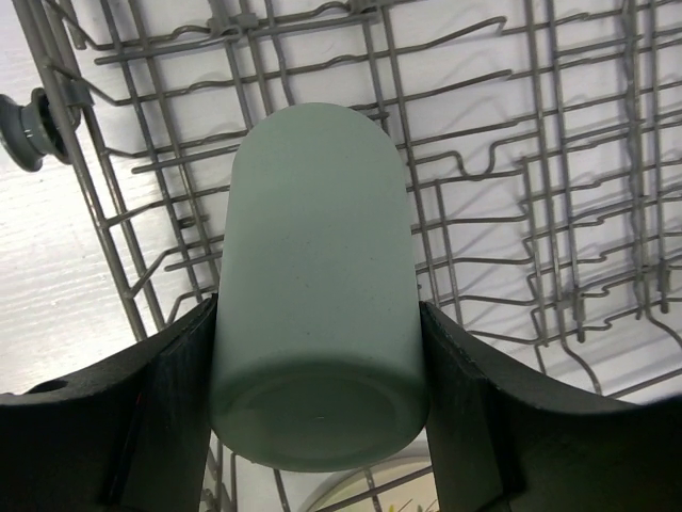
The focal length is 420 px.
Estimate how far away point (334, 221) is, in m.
0.12
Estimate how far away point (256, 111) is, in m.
0.25
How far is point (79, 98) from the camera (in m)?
0.16
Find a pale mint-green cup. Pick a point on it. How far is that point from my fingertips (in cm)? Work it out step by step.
Where the fingertips would meet: at (322, 308), depth: about 14.9 cm
Pale mint-green cup: at (318, 381), depth: about 10.1 cm
Ahead = object depth - fingertip depth = 10.1 - 14.9 = -4.8 cm
Right of the fingertips: about 0.1 cm
Down from the fingertips: about 1.2 cm
Straight-line distance = sqrt(ahead^2 + right^2 + down^2) = sqrt((-4.8)^2 + 0.1^2 + 1.2^2) = 4.9 cm
